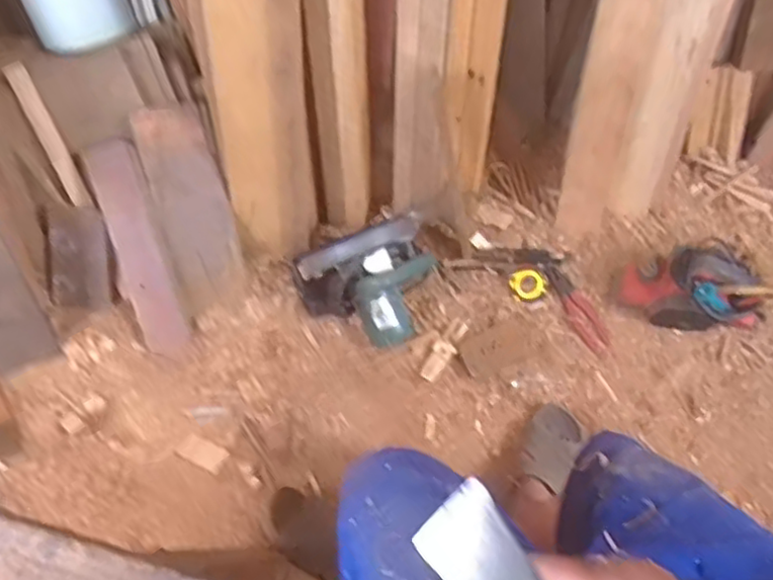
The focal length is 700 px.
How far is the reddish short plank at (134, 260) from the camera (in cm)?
126.3
